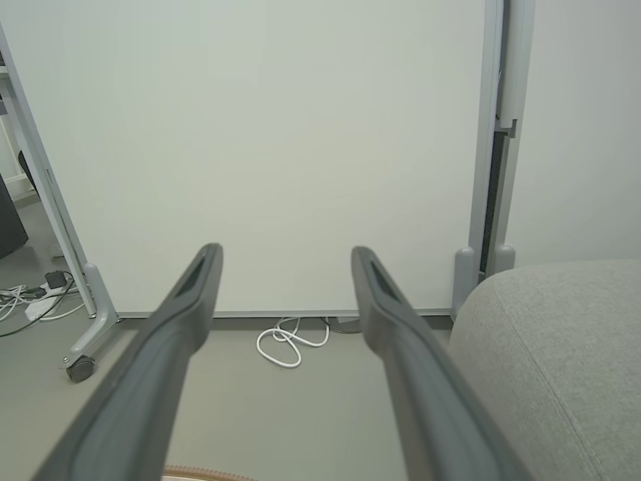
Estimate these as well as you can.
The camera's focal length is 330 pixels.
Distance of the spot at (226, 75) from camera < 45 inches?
yes
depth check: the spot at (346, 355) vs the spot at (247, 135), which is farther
Farther: the spot at (346, 355)
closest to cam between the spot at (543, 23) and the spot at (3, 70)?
The spot at (543, 23) is closest.
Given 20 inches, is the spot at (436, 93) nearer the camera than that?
no
